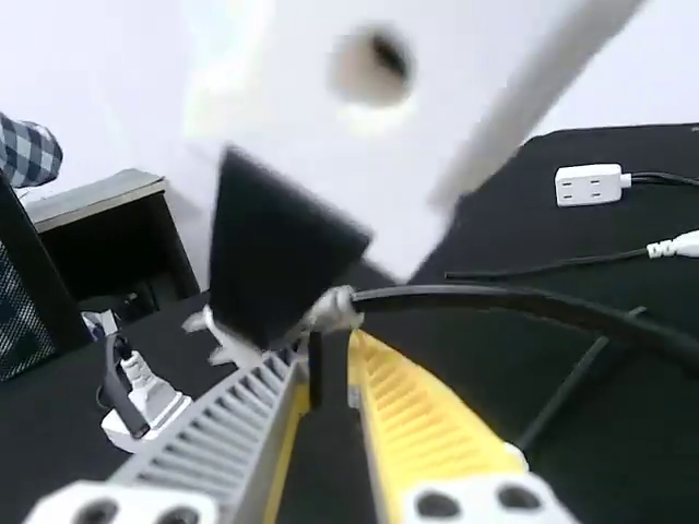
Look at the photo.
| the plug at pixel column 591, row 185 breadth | 31 mm |
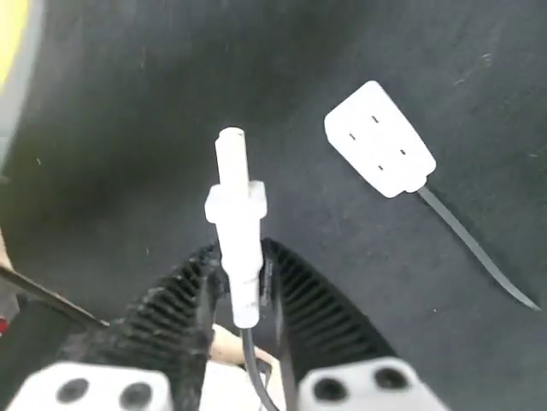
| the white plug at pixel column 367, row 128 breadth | 30 mm |
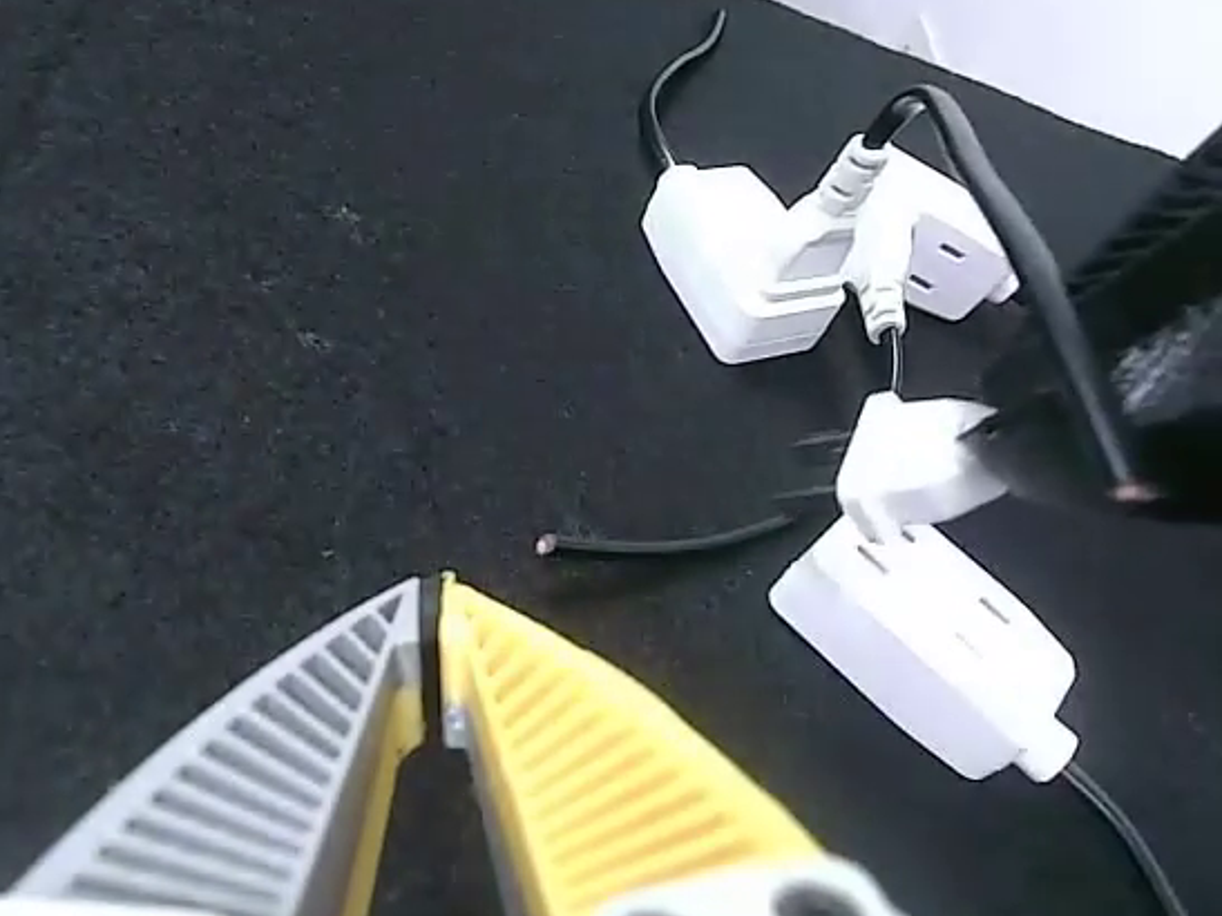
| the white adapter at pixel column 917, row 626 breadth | 32 mm |
